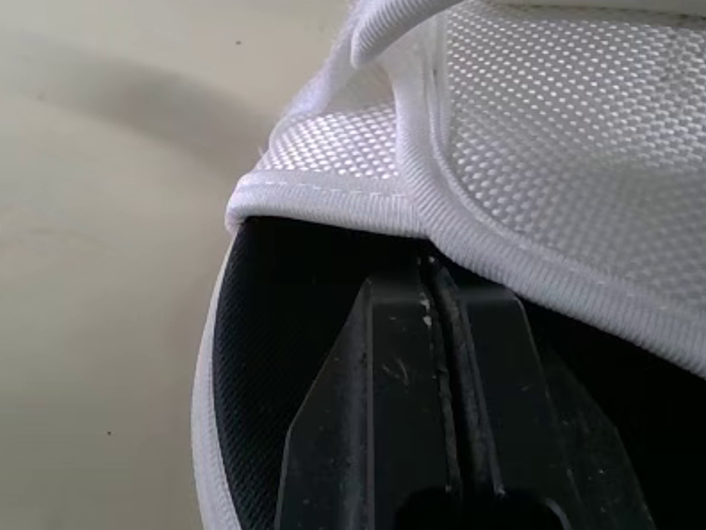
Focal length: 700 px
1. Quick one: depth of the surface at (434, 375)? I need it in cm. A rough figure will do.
7 centimetres
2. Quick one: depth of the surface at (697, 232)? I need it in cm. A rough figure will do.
8 centimetres
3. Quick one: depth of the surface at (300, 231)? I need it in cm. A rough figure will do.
10 centimetres
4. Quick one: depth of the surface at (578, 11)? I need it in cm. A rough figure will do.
10 centimetres
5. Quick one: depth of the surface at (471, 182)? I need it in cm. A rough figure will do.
8 centimetres
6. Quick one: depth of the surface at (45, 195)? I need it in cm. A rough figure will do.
14 centimetres
